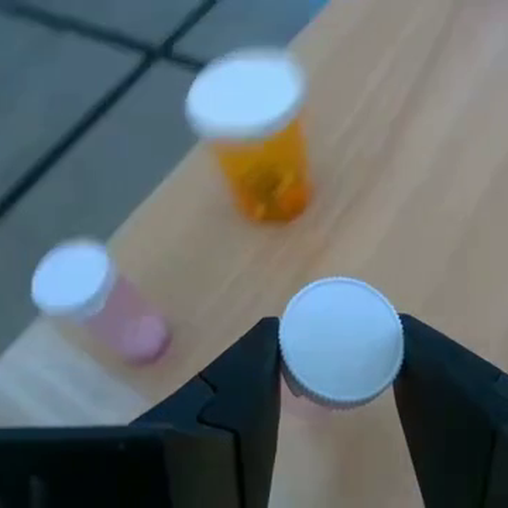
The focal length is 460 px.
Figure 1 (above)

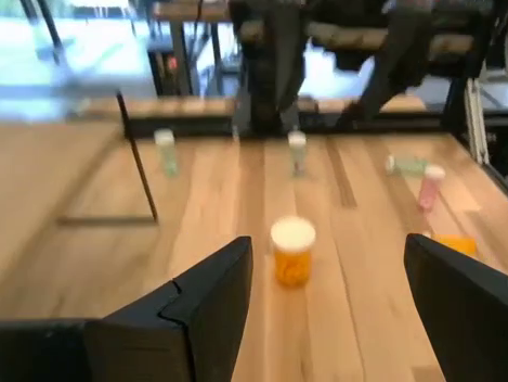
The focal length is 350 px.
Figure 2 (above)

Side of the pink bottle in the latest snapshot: right.
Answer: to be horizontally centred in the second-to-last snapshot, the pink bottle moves right.
